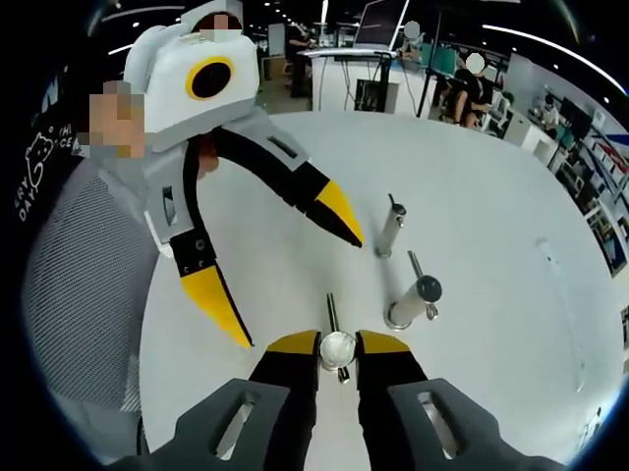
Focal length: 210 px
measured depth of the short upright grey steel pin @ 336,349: 9.6 centimeters
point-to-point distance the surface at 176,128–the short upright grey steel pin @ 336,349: 14.8 centimeters
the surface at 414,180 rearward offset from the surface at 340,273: 9.3 centimeters
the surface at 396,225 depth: 16.3 centimeters
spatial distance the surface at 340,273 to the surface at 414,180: 19.4 centimeters
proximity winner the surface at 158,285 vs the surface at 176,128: the surface at 176,128
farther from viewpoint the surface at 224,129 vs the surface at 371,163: the surface at 371,163
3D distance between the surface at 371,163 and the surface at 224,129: 24.4 centimeters
